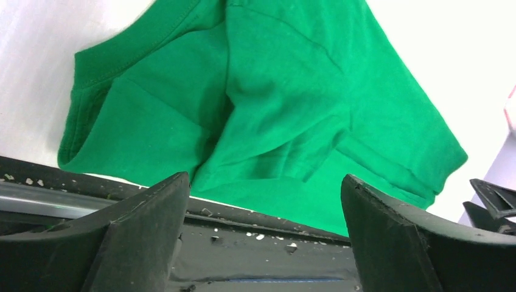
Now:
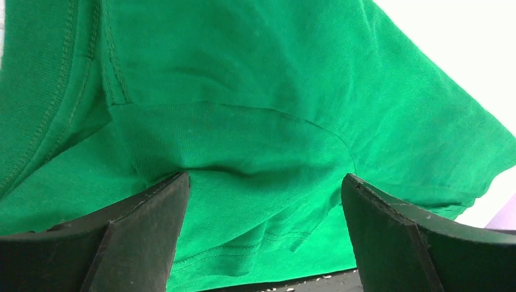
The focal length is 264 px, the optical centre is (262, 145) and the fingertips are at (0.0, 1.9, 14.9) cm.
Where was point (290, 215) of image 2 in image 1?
[306, 141]
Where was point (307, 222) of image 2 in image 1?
[316, 156]
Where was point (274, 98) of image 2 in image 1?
[310, 33]
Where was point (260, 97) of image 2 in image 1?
[305, 26]
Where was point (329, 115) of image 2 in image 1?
[339, 54]
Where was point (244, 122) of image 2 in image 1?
[294, 41]
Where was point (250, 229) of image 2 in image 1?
[280, 145]
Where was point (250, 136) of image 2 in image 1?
[296, 52]
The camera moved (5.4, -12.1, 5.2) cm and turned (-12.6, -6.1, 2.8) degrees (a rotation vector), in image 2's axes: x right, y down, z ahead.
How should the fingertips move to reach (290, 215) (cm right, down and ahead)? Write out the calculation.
Match in image 1: (306, 141)
Lens distortion: small
With the camera's turn undone = (306, 141) rotated by (12.6, 6.1, -2.8) degrees = (336, 78)
Shift in y = 78 − 215 = -137 px
Pixels from centre = 78 − 145 = -67 px
Depth = (focal length × move down − pixels from centre × move ahead) / shift = (264 × (-12.1) − (-67) × 5.2) / (-137) = (-3194.4 − (-348.4)) / (-137) = -2846 / (-137) = 20.8 cm
Right of the camera = (x − centre x) × depth / focal length = (290 − 262) × 20.8 / 264 = 2.2 cm
Down from the camera = (y − centre y) × depth / focal length = (215 − 145) × 20.8 / 264 = 5.5 cm
Offset = (right, down, depth) − fingertips = (2.2, 5.5, 20.8) − (0.0, 1.9, 14.9) = (2.2, 3.6, 5.9) cm
Would closing now pinch that exact spot? no
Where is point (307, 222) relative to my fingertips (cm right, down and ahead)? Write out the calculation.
Match in image 1: (316, 156)
Lens distortion: small
With the camera's turn undone = (316, 156) rotated by (12.6, 6.1, -2.8) degrees = (346, 93)
Shift in y = 93 − 222 = -129 px
Pixels from centre = 93 − 145 = -52 px
Depth = (focal length × move down − pixels from centre × move ahead) / shift = (264 × (-12.1) − (-52) × 5.2) / (-129) = (-3194.4 − (-270.4)) / (-129) = -2924 / (-129) = 22.7 cm
Right of the camera = (x − centre x) × depth / focal length = (307 − 262) × 22.7 / 264 = 3.9 cm
Down from the camera = (y − centre y) × depth / focal length = (222 − 145) × 22.7 / 264 = 6.6 cm
Offset = (right, down, depth) − fingertips = (3.9, 6.6, 22.7) − (0.0, 1.9, 14.9) = (3.9, 4.7, 7.8) cm
Would closing now pinch that exact spot? no
